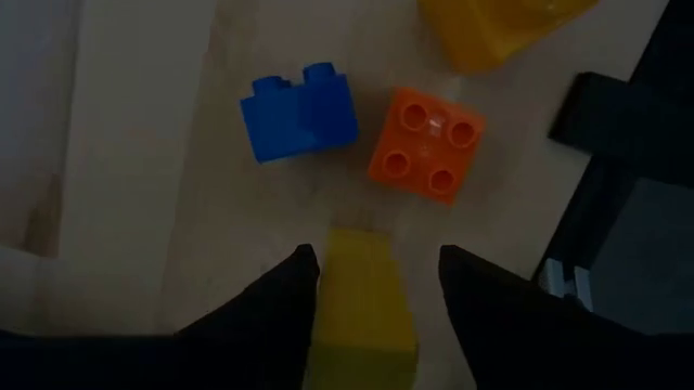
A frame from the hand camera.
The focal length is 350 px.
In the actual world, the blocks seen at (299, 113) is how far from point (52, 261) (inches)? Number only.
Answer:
5.3
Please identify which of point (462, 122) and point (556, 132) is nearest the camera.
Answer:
point (462, 122)
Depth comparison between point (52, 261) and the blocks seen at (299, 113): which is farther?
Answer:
point (52, 261)
